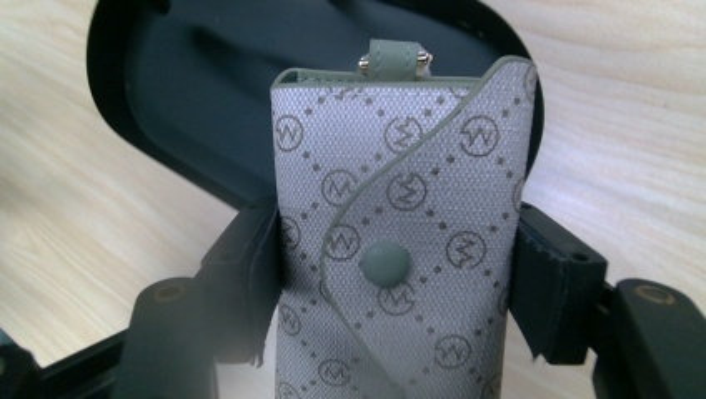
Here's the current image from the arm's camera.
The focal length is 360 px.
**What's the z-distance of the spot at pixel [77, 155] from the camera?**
The camera sees the spot at pixel [77, 155] at a depth of 28.1 cm.

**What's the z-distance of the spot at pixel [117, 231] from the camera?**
The camera sees the spot at pixel [117, 231] at a depth of 26.5 cm.

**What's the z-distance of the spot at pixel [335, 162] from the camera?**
The camera sees the spot at pixel [335, 162] at a depth of 7.7 cm.

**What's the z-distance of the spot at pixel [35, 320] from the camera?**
The camera sees the spot at pixel [35, 320] at a depth of 28.2 cm.

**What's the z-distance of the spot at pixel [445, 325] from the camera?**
The camera sees the spot at pixel [445, 325] at a depth of 8.0 cm.

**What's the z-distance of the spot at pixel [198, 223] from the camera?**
The camera sees the spot at pixel [198, 223] at a depth of 24.5 cm.

